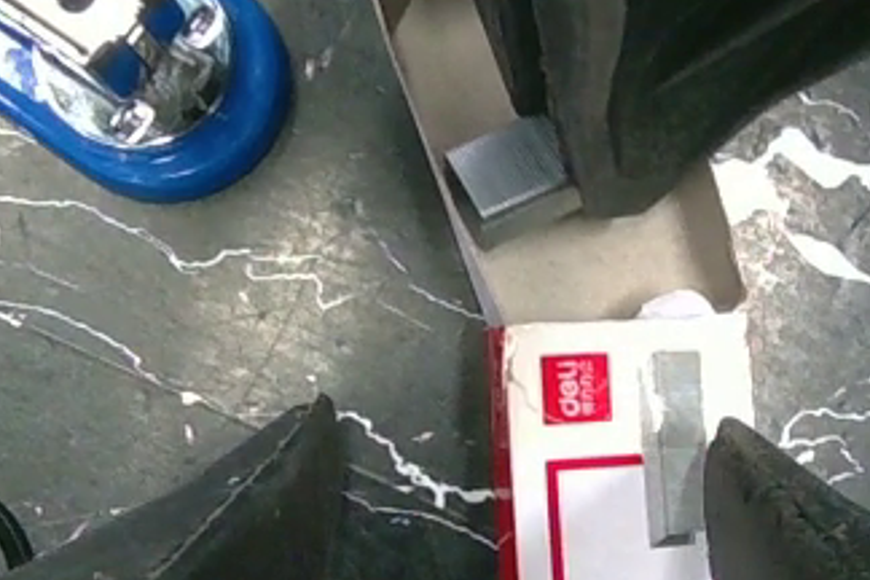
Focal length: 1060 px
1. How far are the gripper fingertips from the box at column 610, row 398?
16 millimetres
